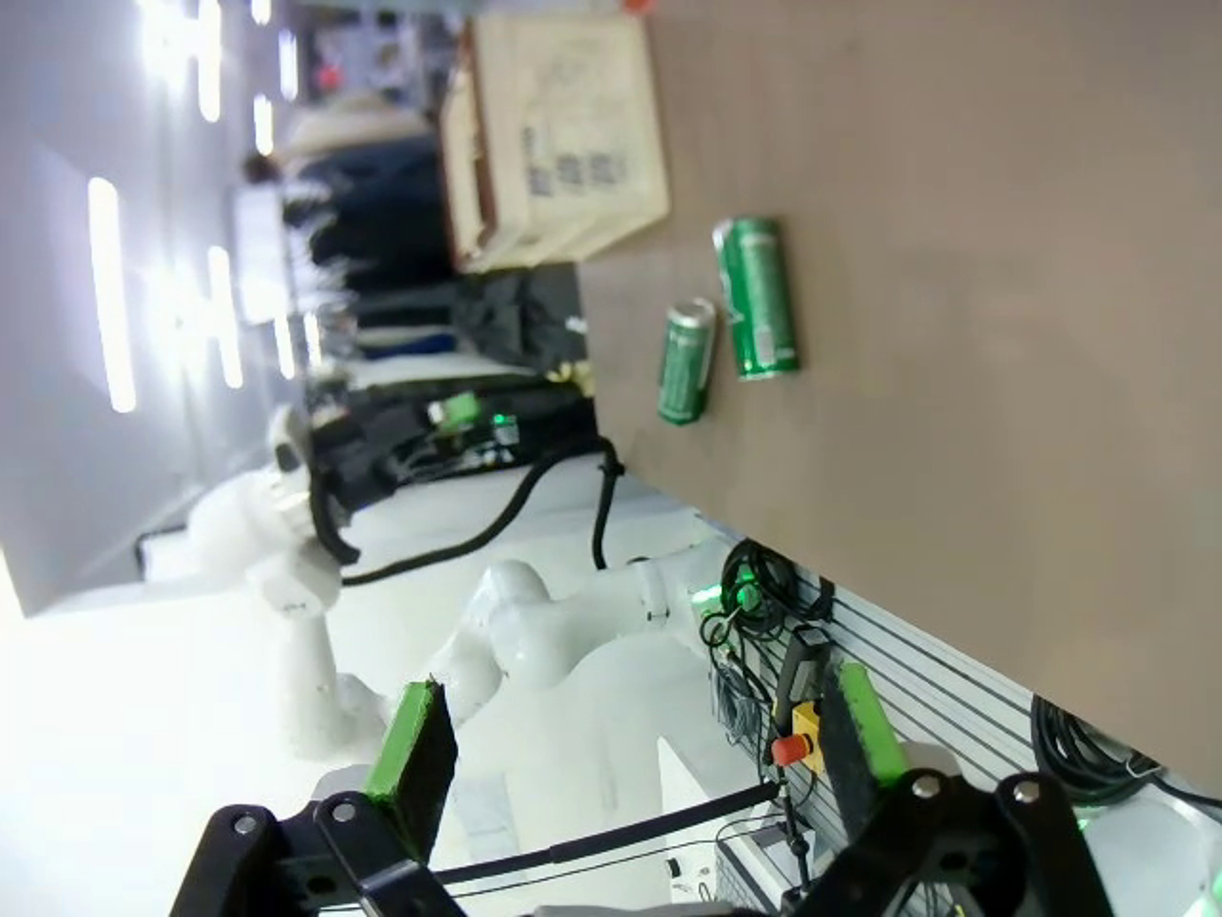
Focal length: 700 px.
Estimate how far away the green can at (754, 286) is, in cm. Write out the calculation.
Physical span ≈ 12.9 cm
Endpoints: (744, 218), (769, 377)
Span in the image = √((769 − 744)² + (377 − 218)²) = 161 px
Depth = focal length × physical span / span in the image = 700 × 12.9 / 161 = 56.1 cm
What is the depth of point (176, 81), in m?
2.230
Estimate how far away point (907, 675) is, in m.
0.663
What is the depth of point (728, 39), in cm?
54.4
